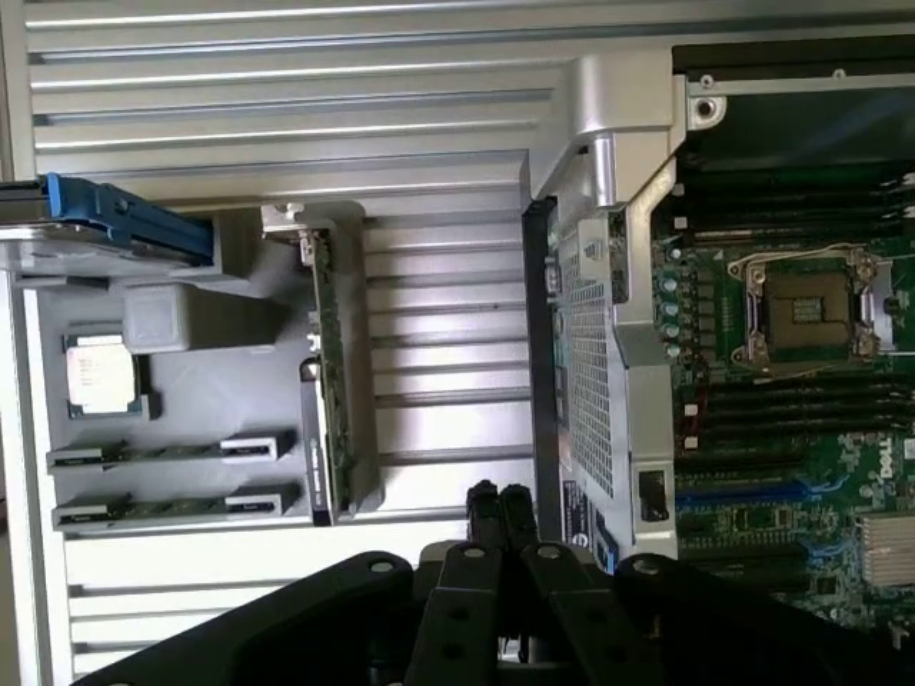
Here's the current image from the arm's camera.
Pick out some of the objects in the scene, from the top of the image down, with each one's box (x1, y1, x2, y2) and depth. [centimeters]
open silver computer case: [525, 37, 915, 645]; 35.8 cm
green expansion card: [653, 163, 915, 642]; 35.8 cm
CPU processor: [64, 332, 159, 420]; 35.4 cm

